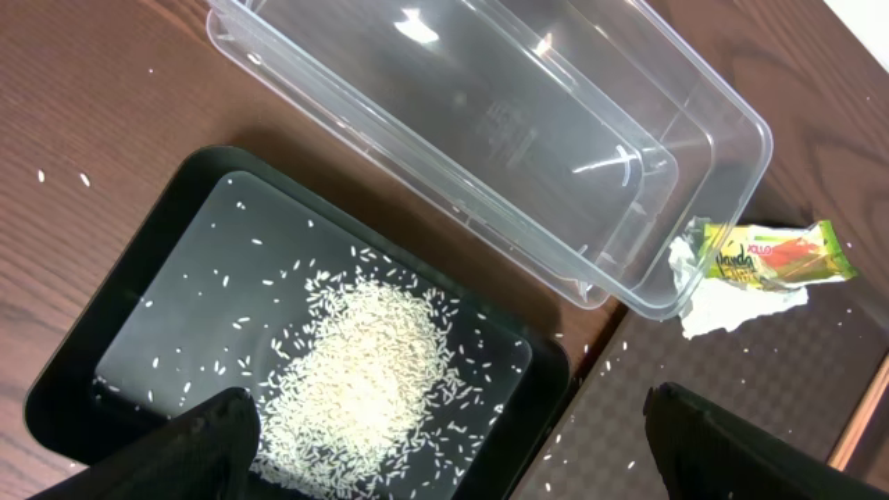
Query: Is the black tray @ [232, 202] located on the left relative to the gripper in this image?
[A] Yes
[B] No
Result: [A] Yes
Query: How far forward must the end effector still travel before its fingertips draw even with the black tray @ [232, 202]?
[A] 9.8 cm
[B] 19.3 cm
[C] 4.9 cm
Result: [B] 19.3 cm
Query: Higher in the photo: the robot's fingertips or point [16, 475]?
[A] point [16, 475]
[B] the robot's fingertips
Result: [B] the robot's fingertips
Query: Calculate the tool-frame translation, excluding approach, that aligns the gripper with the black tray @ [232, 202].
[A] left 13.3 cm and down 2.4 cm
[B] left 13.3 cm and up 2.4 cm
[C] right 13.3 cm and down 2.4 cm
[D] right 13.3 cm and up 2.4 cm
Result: [A] left 13.3 cm and down 2.4 cm
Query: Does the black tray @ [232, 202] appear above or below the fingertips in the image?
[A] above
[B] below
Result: [A] above
